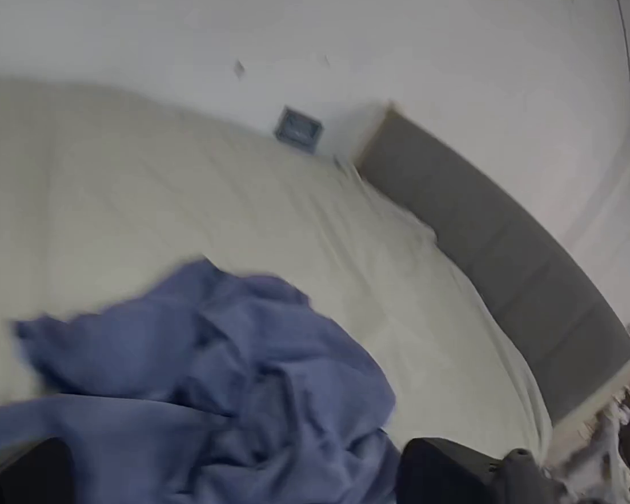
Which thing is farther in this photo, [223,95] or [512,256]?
[223,95]

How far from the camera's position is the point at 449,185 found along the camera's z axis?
0.990 metres

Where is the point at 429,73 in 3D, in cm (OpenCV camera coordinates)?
(54.4, -77.9, 128.5)

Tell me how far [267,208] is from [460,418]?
50.2 centimetres

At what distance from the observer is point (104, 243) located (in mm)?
310

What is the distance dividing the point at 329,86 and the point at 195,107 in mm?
499

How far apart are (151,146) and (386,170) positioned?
859 mm

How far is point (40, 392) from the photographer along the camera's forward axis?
16.2cm

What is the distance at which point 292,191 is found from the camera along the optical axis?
0.756 metres

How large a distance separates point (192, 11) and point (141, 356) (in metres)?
0.972

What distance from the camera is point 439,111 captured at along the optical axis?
145.4cm

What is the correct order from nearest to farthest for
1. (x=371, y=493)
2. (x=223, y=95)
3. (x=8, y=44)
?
(x=371, y=493) < (x=8, y=44) < (x=223, y=95)

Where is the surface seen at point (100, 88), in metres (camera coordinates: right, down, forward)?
(-0.561, -0.484, 0.705)

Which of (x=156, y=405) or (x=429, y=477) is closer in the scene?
(x=429, y=477)

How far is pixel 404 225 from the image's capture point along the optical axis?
98.1 centimetres

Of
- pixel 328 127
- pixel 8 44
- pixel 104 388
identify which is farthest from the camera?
pixel 328 127

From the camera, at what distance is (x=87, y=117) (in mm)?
527

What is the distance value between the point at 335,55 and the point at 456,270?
0.824 meters

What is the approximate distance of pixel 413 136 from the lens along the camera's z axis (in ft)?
3.684

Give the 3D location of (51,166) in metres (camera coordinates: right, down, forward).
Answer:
(-0.363, -0.136, 0.349)

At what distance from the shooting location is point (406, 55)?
3.873 ft

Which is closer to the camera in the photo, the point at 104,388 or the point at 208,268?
the point at 104,388

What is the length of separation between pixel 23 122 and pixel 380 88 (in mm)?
1223
